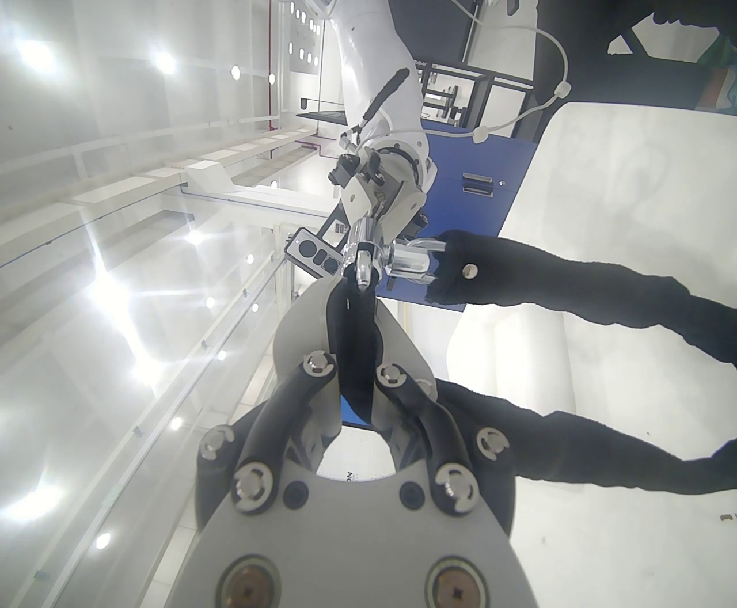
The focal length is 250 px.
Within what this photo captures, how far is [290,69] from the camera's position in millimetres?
5095

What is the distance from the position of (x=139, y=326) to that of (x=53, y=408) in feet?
3.127

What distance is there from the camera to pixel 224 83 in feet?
11.984

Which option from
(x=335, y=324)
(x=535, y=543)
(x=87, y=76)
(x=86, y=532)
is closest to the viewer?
(x=335, y=324)

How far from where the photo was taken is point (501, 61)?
239.0cm

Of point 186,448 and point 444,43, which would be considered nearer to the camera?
point 444,43

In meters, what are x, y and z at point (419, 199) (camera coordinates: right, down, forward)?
(0.051, -0.080, 0.200)

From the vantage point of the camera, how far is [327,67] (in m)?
4.900

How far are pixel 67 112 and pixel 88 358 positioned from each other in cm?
217.2

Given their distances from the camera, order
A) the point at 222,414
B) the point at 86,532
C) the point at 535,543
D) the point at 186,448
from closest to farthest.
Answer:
the point at 535,543
the point at 86,532
the point at 186,448
the point at 222,414

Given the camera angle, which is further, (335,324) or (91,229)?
(91,229)

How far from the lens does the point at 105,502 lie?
279.7 centimetres

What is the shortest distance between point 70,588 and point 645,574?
15.537 feet

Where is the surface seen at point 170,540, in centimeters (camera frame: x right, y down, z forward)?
(-254.4, 329.5, 354.5)

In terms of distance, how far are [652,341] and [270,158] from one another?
5.912 m

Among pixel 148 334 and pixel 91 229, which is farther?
pixel 148 334

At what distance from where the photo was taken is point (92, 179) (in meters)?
2.443

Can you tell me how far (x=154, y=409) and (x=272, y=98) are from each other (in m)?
5.550

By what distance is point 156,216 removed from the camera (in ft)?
9.753

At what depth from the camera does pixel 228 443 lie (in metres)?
0.072

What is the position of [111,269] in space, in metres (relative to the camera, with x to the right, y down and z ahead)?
(-2.431, -0.323, 2.576)

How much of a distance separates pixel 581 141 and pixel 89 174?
360.2cm

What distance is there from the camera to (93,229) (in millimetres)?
2377
